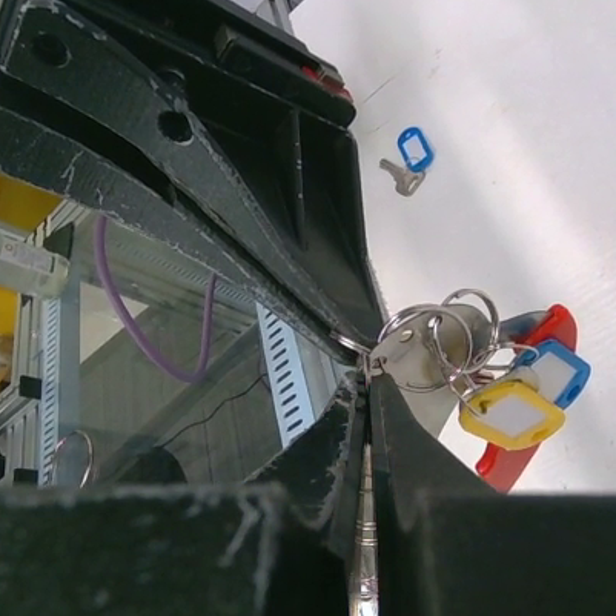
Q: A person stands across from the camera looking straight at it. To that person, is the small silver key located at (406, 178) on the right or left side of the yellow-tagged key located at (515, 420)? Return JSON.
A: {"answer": "right"}
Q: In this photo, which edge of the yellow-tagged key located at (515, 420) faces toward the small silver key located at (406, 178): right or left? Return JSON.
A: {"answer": "left"}
